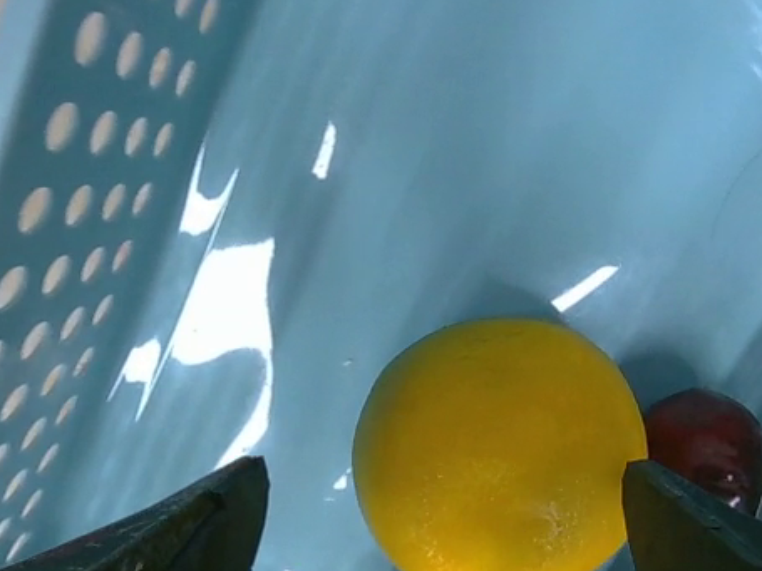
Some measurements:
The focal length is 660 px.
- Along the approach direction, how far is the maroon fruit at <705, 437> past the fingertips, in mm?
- Close to 22 mm.
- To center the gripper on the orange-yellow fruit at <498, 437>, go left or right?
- The answer is right.
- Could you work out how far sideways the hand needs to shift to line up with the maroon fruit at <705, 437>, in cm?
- Close to 7 cm right.
